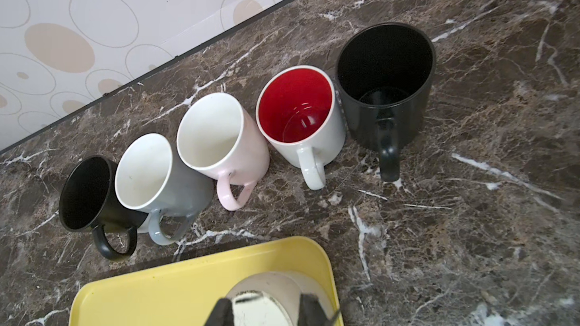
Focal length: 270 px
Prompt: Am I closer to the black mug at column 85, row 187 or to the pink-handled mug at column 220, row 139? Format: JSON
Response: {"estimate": "pink-handled mug"}

